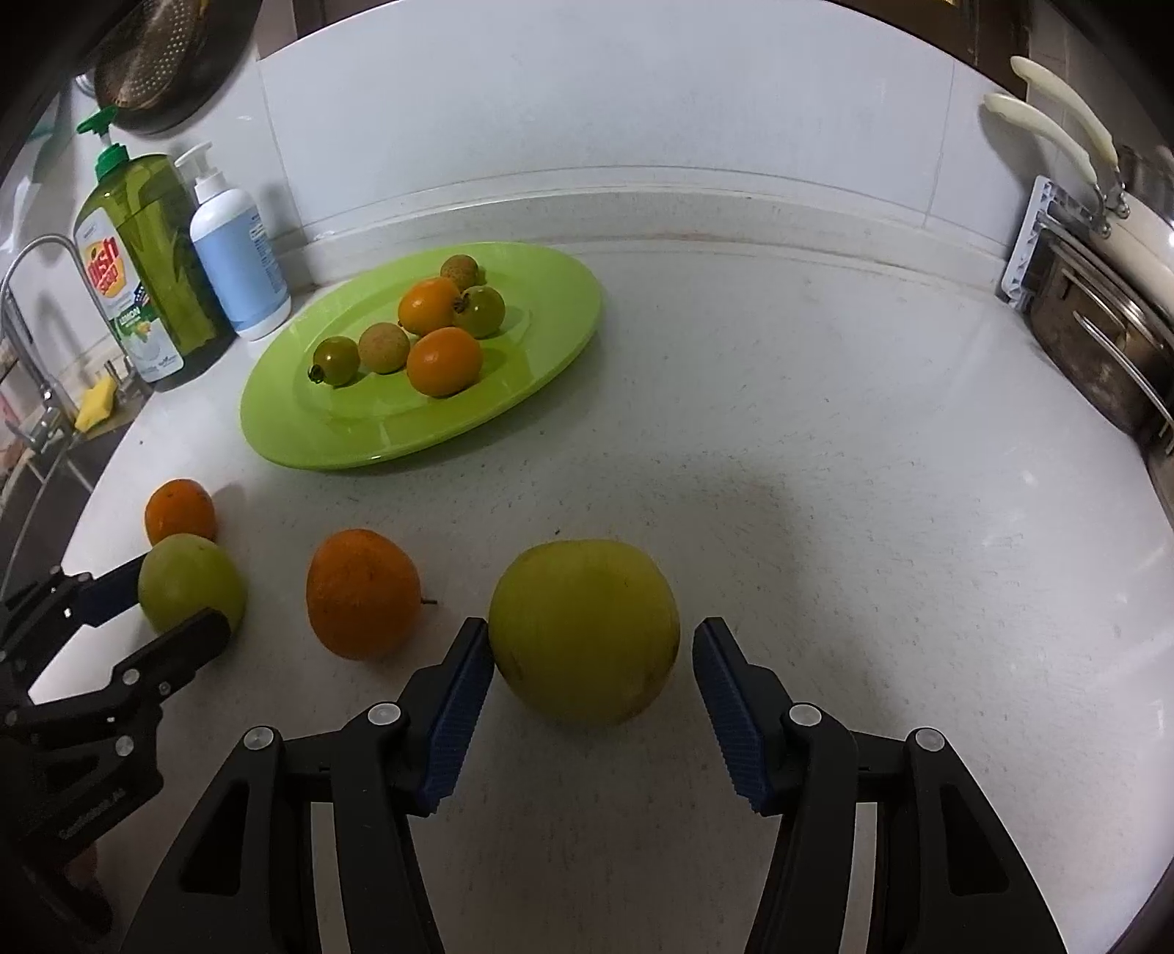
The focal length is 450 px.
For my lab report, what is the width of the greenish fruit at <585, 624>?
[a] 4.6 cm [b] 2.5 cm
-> a
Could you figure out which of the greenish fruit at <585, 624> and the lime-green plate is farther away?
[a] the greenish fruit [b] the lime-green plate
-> b
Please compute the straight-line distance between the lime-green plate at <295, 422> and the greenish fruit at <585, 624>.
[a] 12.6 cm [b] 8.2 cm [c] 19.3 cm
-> c
